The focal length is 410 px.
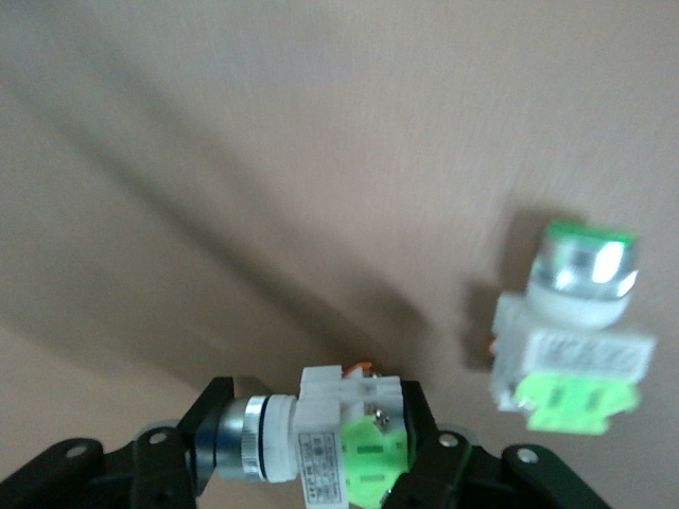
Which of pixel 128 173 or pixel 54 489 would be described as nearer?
pixel 54 489

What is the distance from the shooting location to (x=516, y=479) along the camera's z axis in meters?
0.101

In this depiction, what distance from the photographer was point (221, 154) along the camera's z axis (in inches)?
5.36

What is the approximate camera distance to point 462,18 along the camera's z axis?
0.121 meters

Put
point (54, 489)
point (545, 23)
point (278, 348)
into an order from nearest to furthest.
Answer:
point (54, 489)
point (545, 23)
point (278, 348)

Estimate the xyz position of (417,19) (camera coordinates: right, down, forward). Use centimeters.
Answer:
(2.2, -7.1, 12.2)

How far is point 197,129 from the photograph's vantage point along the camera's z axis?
13.4 cm

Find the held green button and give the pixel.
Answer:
[330, 445]

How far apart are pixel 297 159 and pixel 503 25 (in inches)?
2.91

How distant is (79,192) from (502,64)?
146 mm

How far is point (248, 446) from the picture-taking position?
13.2 cm

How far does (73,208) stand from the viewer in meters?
0.144

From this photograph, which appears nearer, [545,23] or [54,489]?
[54,489]

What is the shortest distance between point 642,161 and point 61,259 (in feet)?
0.666

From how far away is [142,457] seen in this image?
10.4 cm

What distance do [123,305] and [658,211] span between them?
191mm

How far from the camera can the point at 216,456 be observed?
0.133 m

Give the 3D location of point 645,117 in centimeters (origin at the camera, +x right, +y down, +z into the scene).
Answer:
(9.4, -4.4, 12.6)
